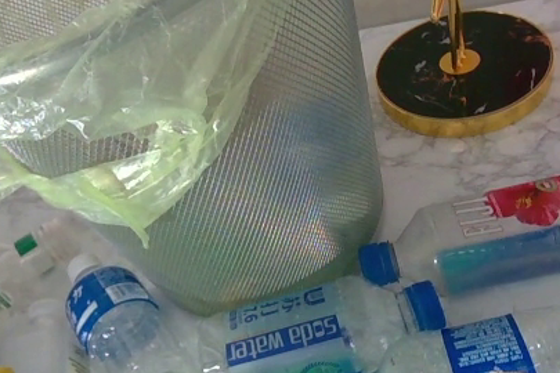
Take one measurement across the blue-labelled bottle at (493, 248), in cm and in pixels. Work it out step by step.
Physical size ≈ 6.2 cm
Edges: (482, 193), (500, 284)
Apparent size = √((500 − 482)² + (284 − 193)²) = 93 px
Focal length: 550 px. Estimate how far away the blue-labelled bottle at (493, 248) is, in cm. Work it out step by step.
Depth = focal length × physical size / apparent size = 550 × 6.2 / 93 = 36.7 cm
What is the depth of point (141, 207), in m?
0.274
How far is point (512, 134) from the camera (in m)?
0.454
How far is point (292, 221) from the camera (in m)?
0.328
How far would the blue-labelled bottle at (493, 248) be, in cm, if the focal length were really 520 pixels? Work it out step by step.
Depth = focal length × physical size / apparent size = 520 × 6.2 / 93 = 34.7 cm
